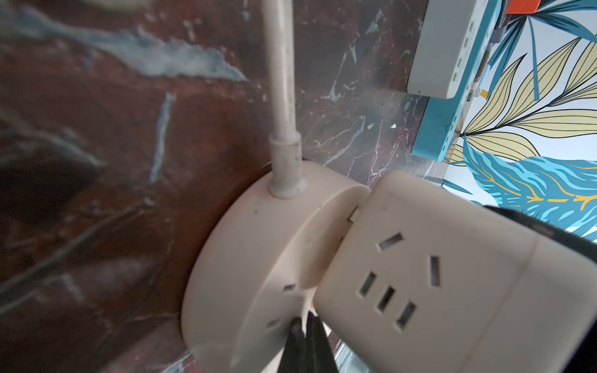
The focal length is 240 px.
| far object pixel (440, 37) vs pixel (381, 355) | pixel (440, 37) |
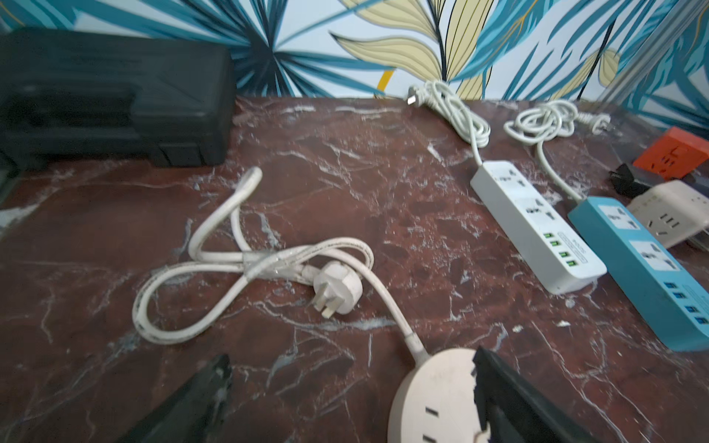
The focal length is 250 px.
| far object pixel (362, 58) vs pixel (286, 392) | pixel (362, 58) |
